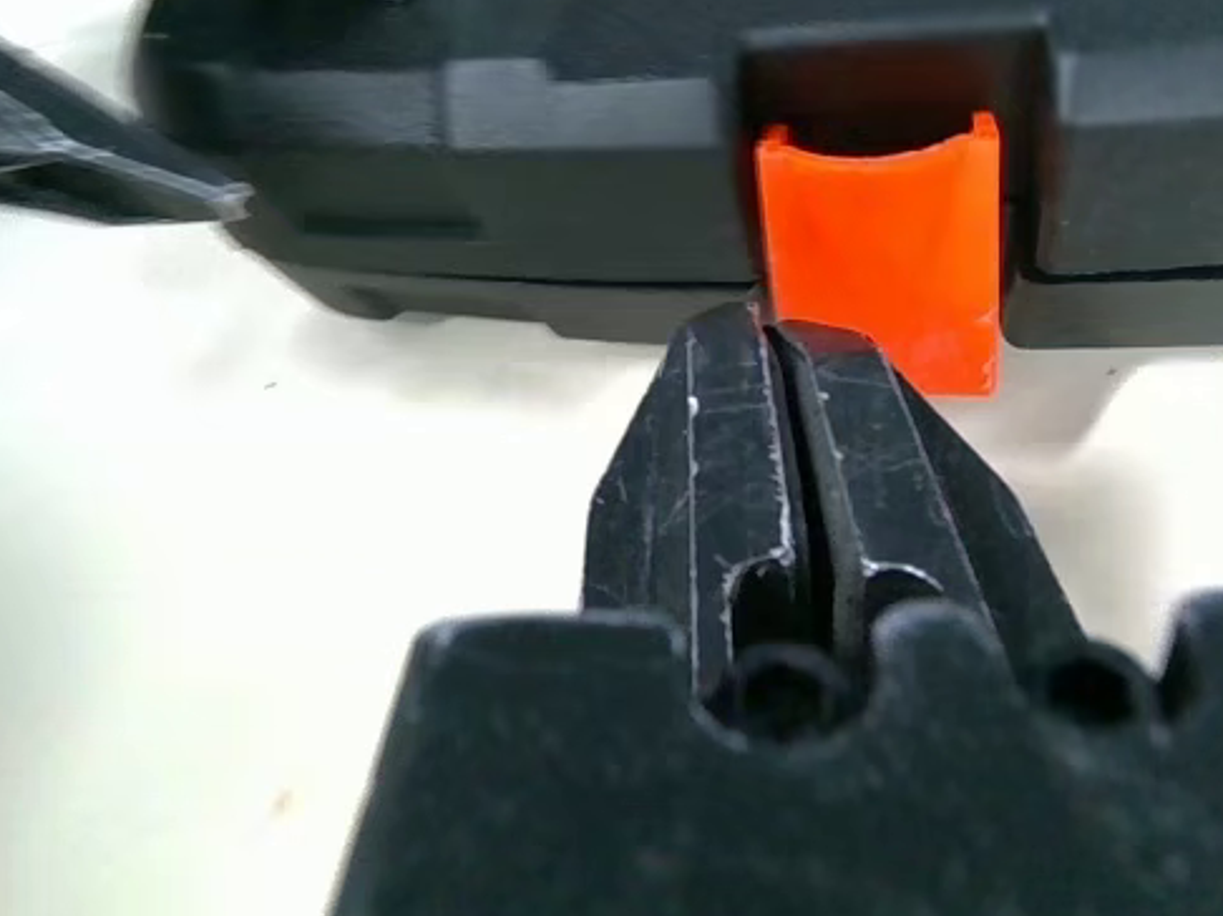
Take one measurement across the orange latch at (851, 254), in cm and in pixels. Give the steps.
Real size ≈ 2.9 cm
Edges: (766, 254), (1000, 254)
Size in the image = 1000 - 766 = 234 px
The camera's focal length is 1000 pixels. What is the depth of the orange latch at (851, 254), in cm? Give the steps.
Distance = focal length * real size / size in the image = 1000 * 2.9 / 234 = 12.4 cm
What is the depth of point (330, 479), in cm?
16.5
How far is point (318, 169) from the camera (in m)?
0.145
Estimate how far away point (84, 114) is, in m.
0.122
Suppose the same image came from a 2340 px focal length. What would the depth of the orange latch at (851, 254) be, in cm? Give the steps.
Distance = focal length * real size / size in the image = 2340 * 2.9 / 234 = 29.0 cm
